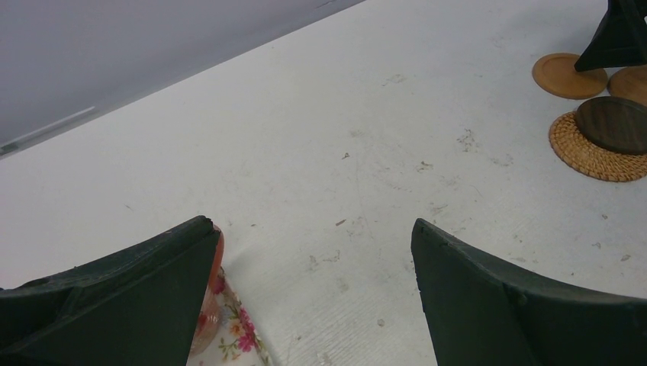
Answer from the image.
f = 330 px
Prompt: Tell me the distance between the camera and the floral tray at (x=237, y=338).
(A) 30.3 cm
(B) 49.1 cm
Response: (A)

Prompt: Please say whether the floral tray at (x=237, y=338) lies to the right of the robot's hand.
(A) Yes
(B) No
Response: (B)

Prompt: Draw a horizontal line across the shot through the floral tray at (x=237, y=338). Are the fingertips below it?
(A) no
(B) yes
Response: (A)

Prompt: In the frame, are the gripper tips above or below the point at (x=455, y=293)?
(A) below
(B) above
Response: (B)

